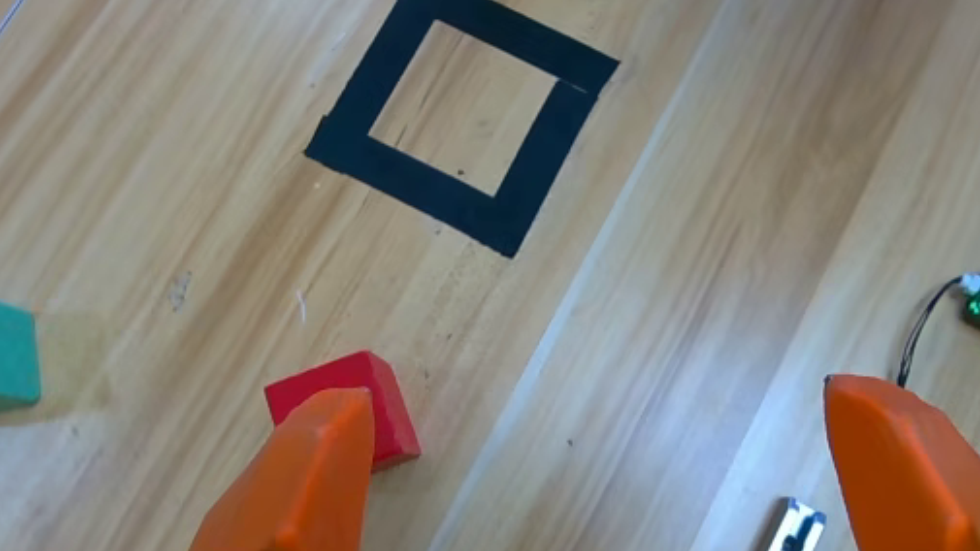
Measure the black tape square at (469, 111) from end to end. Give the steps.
Real size ≈ 10.1 cm
Edge pixels: (363, 59), (564, 159)
Apparent size = √((564 - 363)² + (159 - 59)²) = 225 px
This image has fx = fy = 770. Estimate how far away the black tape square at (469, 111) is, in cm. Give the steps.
Distance from the camera = focal length · real size / apparent size = 770 · 10.1 / 225 = 34.6 cm
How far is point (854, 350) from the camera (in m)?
0.31
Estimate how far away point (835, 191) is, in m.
0.32
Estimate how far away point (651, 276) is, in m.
0.32
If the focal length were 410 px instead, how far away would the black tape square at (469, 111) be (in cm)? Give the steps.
Distance from the camera = focal length · real size / apparent size = 410 · 10.1 / 225 = 18.4 cm
